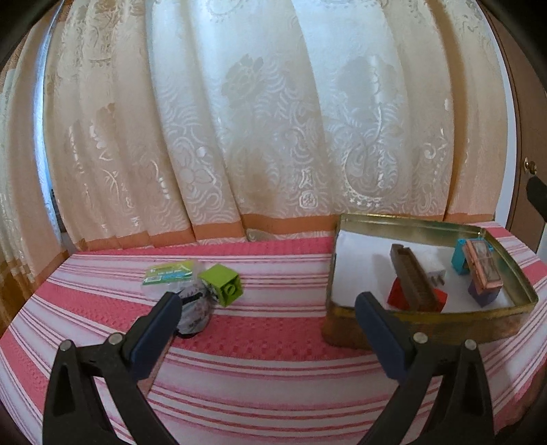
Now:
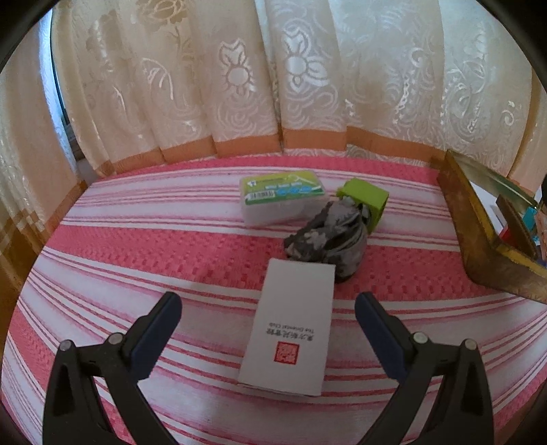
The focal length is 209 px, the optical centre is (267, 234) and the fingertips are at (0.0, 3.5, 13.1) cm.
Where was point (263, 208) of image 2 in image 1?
[153, 288]
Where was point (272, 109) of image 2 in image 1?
[182, 210]
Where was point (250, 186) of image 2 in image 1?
[150, 272]
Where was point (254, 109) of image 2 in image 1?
[167, 211]
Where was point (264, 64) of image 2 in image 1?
[172, 175]
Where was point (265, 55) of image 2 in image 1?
[171, 168]
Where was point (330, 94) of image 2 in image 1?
[215, 194]
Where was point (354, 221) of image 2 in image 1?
[193, 297]
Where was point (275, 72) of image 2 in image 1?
[177, 181]
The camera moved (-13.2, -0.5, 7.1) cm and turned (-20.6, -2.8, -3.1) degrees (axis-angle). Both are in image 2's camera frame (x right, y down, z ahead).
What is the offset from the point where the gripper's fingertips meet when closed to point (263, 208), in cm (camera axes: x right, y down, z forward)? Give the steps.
In image 1: (153, 288)
Lens distortion: too large to triangulate
Depth by eye ≈ 17.5 cm
Right of the camera = (x - centre x) · depth / focal length = (263 - 267) · 17.5 / 209 = -0.3 cm
Down from the camera = (y - centre y) · depth / focal length = (208 - 234) · 17.5 / 209 = -2.2 cm
From the fingertips = (right, down, depth) - fingertips = (-0.3, -2.2, 17.5) - (0.0, 3.5, 13.1) = (-0.3, -5.7, 4.4) cm
If I closed now, would that point be between the fingertips? no
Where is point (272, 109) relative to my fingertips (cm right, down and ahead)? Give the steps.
In image 1: (182, 210)
Lens distortion: too large to triangulate
Depth by eye ≈ 23.1 cm
Right of the camera ≈ 0.7 cm
Down from the camera ≈ -15.8 cm
From the fingertips = (right, down, depth) - fingertips = (0.7, -15.8, 23.1) - (0.0, 3.5, 13.1) = (0.7, -19.3, 10.0) cm
If I closed now, would that point be between the fingertips? no
